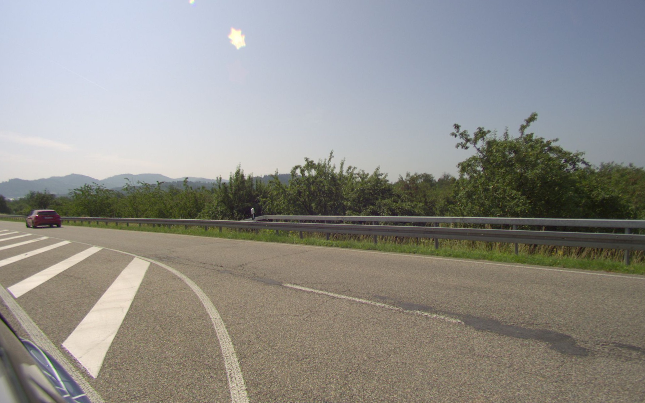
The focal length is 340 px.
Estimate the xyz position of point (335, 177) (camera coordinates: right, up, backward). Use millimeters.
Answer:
(983, 1192, -18022)

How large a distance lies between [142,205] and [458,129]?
34122 mm

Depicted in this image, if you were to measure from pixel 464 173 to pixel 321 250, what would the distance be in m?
6.21

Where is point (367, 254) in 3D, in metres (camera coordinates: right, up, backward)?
(1.39, -1.48, -9.39)

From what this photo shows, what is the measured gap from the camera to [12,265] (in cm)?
977

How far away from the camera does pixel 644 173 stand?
88.2ft

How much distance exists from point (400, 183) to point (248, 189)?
16.0m

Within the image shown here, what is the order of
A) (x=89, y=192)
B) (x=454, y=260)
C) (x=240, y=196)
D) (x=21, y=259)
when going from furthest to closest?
(x=89, y=192), (x=240, y=196), (x=21, y=259), (x=454, y=260)

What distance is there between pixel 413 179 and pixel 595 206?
20.3m

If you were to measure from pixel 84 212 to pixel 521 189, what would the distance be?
55.8 metres

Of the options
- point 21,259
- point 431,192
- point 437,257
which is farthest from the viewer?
point 431,192

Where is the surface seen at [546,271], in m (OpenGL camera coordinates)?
(4.43, -1.33, -6.48)

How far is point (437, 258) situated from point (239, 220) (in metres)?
16.0

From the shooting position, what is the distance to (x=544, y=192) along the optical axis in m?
11.6

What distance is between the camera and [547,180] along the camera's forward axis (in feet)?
38.3

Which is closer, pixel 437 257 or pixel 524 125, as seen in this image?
pixel 437 257

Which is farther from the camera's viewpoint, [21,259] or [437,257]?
[21,259]

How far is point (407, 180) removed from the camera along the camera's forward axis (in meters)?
33.4

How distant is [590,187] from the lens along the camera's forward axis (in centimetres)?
1237

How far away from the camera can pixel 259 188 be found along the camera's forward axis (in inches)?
958

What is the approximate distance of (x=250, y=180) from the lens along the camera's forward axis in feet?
82.1

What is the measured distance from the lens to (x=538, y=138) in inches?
466

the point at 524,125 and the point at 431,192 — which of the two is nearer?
the point at 524,125
